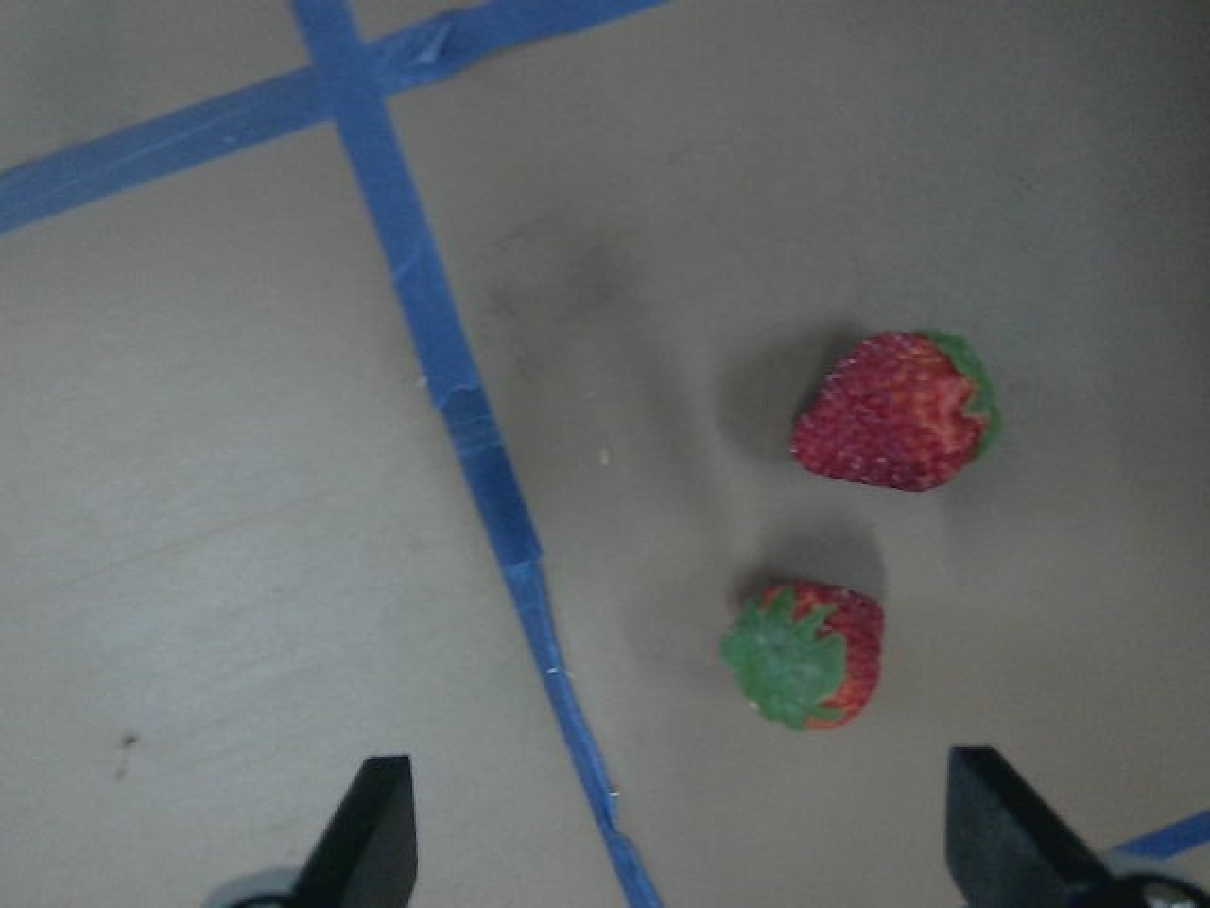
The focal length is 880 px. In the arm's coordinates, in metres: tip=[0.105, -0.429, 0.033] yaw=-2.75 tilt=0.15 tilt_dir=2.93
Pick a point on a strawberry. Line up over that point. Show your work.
Strawberry: pixel (904, 415)
Where the gripper would land: (640, 675)
Gap right in the picture ~ 0.047 m
Gap up in the picture ~ 0.062 m
Picture right, in the arm's axes = (cos(yaw), sin(yaw)) = (cos(-2.75), sin(-2.75)) = (-0.924, -0.382)
Picture up, in the arm's axes = (-sin(yaw), cos(yaw)) = (0.382, -0.924)
Move = gap right * picture right + gap up * picture up = 0.047 * (-0.924, -0.382) + 0.062 * (0.382, -0.924) = (-0.020, -0.075) m
Goal = tip + move = (0.105, -0.429) + (-0.020, -0.075) = (0.085, -0.504) m
Distance to move = sqrt((-0.020)**2 + (-0.075)**2) = 0.078 m
Lined up before the move (within 0.02 m)? 0.078 >= 0.02, so no
